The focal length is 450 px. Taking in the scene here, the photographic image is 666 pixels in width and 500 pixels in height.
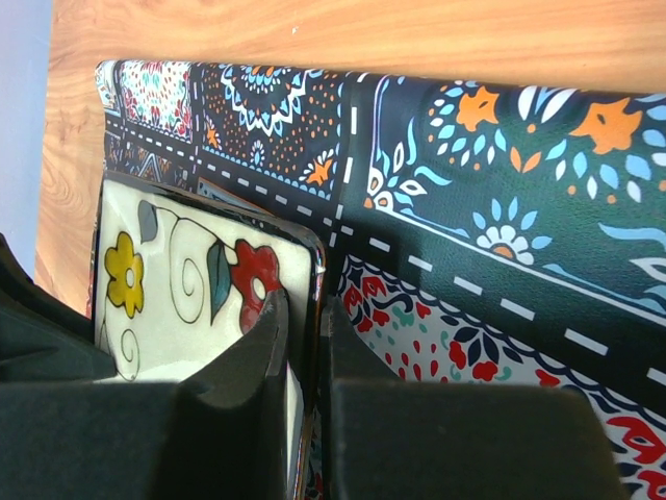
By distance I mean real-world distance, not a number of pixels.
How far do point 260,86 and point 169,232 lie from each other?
0.082m

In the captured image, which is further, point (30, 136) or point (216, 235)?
point (30, 136)

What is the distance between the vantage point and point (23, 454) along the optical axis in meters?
0.031

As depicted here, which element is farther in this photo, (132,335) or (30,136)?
(30,136)

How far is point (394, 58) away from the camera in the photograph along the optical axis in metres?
0.141

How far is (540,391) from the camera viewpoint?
0.034 metres

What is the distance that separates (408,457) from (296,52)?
0.176m

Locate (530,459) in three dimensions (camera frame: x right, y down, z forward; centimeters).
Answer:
(1.3, 1.4, 3.0)

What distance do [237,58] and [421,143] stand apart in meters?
0.125

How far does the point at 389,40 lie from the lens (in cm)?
14.3

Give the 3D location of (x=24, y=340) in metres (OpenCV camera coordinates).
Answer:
(-0.179, 0.052, 0.256)

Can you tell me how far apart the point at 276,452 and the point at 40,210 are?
60.2cm

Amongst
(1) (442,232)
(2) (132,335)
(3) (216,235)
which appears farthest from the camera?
(2) (132,335)

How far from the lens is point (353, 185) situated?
15.1cm

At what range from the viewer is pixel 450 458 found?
0.031 meters

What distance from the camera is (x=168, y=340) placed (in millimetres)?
225

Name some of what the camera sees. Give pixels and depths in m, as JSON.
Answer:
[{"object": "placemat", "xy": [570, 208], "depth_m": 0.097}, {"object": "plate", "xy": [174, 293], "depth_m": 0.216}]

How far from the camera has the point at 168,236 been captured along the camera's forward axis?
21.5 cm
